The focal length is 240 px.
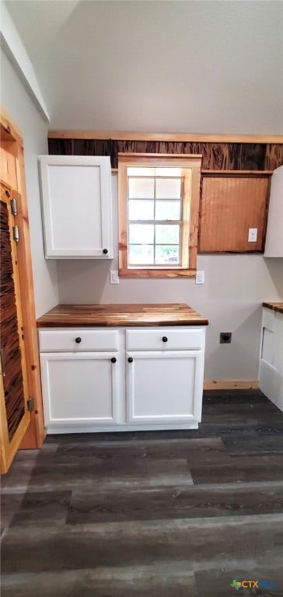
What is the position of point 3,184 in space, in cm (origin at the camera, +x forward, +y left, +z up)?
(121, 70, 58)

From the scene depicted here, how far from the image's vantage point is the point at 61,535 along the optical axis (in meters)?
1.12

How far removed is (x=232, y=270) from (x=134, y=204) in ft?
3.50

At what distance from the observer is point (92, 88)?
5.32 feet

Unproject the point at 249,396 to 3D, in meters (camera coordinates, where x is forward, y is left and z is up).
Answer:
(2.26, -1.02, -0.93)

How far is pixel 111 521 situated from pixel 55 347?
996mm

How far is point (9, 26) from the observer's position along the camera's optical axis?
1.22 metres

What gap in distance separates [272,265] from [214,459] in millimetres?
1673

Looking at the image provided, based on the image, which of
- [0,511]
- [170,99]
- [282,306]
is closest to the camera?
[0,511]

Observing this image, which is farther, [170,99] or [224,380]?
[224,380]

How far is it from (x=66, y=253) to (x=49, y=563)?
166cm

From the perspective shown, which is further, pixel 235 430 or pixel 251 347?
pixel 251 347

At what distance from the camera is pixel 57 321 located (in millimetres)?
1591

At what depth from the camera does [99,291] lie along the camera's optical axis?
215 cm

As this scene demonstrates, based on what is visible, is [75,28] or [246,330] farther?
[246,330]

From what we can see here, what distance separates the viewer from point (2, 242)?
123 cm

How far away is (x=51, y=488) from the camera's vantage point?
1345 mm

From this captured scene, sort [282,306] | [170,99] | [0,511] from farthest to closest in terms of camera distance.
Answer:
1. [282,306]
2. [170,99]
3. [0,511]

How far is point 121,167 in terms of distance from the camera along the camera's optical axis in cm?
197

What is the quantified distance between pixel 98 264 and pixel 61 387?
104 cm

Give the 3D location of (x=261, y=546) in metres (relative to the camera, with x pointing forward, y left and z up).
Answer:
(1.09, -0.55, -1.13)

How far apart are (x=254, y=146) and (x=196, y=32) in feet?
3.11

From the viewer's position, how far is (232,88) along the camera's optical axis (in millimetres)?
1639
